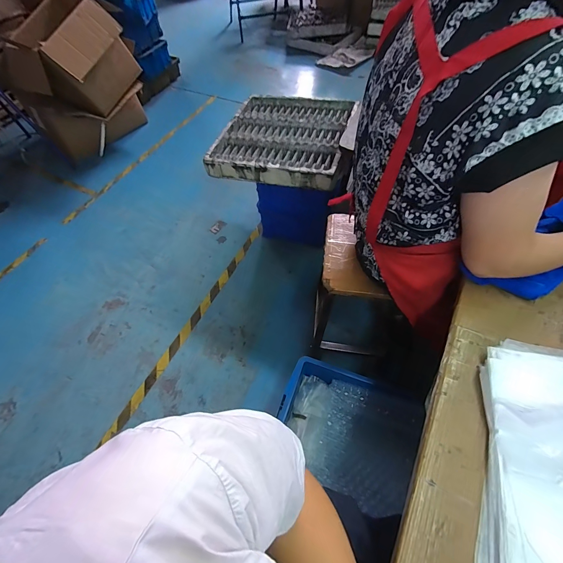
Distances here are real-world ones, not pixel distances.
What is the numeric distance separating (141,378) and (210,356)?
28.4cm

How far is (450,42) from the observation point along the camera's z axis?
0.360 m

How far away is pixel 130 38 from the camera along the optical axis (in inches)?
79.51

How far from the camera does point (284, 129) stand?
4.343 ft

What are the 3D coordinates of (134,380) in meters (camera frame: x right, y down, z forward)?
(-0.593, 0.401, 1.216)

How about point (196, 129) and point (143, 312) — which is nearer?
point (143, 312)

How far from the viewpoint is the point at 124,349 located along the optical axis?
4.198ft

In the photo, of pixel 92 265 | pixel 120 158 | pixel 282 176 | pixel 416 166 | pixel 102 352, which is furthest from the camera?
pixel 120 158

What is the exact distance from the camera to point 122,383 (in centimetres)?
121.5

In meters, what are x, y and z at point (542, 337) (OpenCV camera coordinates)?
(0.416, 0.090, 0.481)

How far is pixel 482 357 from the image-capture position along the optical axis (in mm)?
471

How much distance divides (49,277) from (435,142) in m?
1.829

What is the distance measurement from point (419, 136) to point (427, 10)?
16.0 centimetres

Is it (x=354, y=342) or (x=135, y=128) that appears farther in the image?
(x=135, y=128)

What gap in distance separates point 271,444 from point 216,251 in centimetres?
137.8

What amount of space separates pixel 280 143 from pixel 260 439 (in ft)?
4.016

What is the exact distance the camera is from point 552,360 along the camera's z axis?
433mm

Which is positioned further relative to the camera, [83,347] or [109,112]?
[109,112]

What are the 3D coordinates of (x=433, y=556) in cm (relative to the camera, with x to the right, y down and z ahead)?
(17.7, 32.1, 35.2)

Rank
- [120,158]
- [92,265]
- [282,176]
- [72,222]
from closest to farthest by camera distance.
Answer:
[282,176] → [92,265] → [72,222] → [120,158]

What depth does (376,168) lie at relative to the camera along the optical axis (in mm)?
505

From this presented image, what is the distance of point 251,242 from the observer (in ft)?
5.155

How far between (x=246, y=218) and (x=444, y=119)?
51.94 inches
